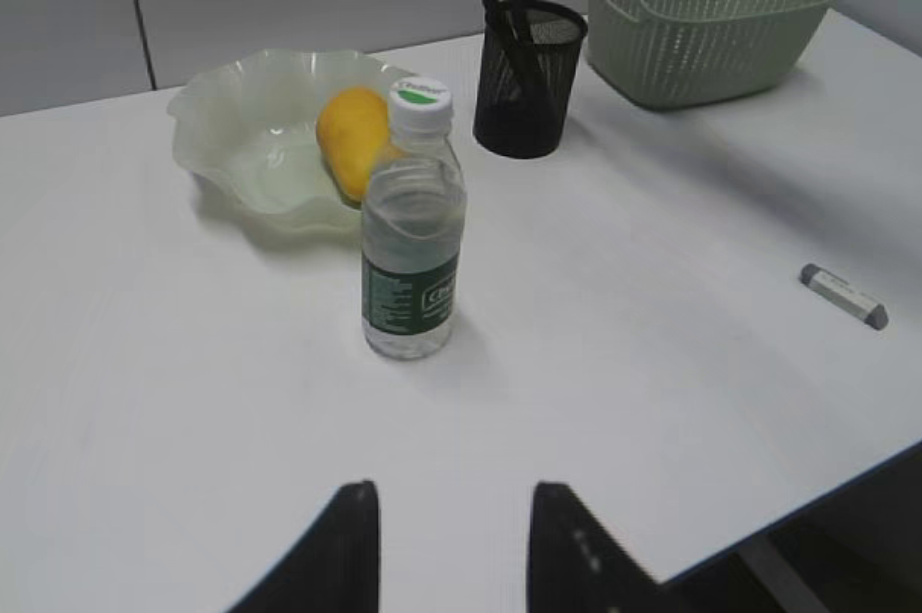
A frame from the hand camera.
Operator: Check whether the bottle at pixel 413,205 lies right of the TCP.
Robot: No
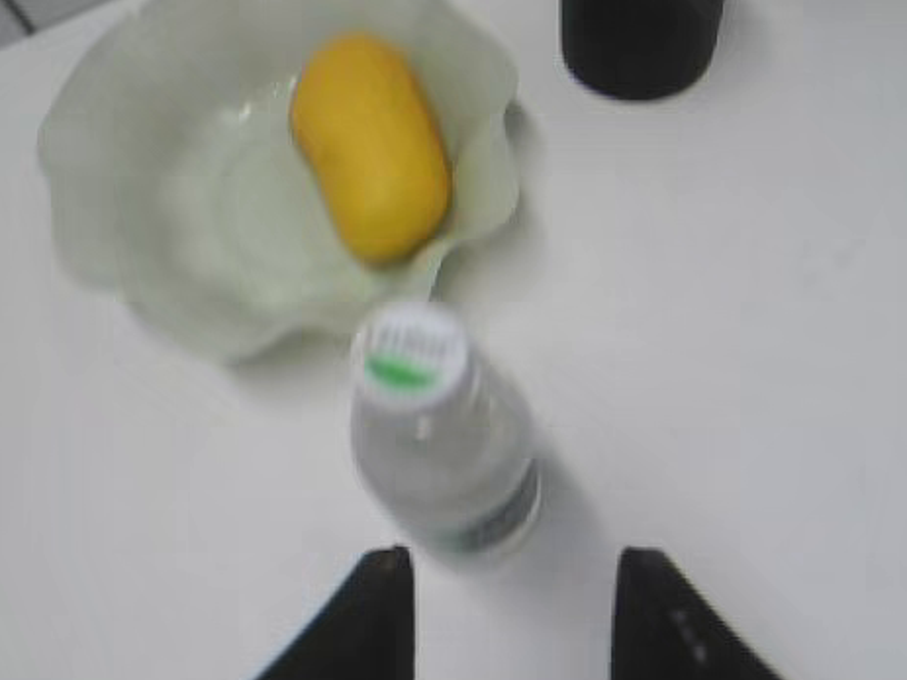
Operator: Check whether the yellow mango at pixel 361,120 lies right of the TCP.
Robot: No
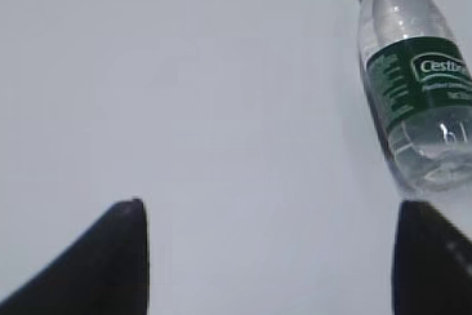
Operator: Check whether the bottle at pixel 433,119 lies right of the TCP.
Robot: Yes
